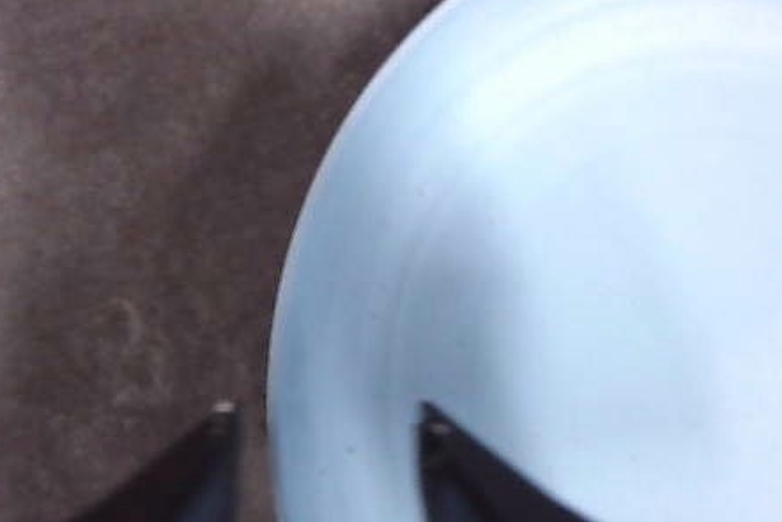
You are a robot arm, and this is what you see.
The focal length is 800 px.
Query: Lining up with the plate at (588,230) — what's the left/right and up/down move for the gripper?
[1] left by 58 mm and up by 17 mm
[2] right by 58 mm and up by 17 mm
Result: [2] right by 58 mm and up by 17 mm
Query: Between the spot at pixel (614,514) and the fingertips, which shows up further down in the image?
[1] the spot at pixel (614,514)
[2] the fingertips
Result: [1] the spot at pixel (614,514)
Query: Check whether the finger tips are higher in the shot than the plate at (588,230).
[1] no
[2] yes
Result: [1] no
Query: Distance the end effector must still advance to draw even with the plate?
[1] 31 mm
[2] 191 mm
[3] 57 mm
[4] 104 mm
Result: [3] 57 mm
